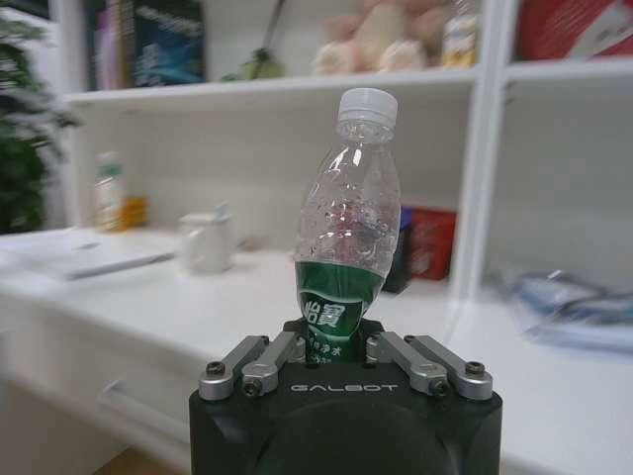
Query: Range to the spot at [514, 203] in inches? Just the number.
Result: 28.7
Query: I'd like the distance from the camera to the spot at [583, 37]. Measure in inches. Just the number.
Result: 20.8
Query: Could you check which is nearer to the camera, the spot at [570, 130] or the spot at [157, 209]?
Result: spot at [570, 130]
Query: At what distance from the camera does the spot at [548, 237] appear in inches? Just the number.
Result: 27.9
Query: From the camera's point of view, is the spot at [144, 129] more than 80 inches away?
Result: no
Query: Give the depth of the spot at [148, 125] relative to the camera. Measure in inches. Just the number.
Result: 42.6
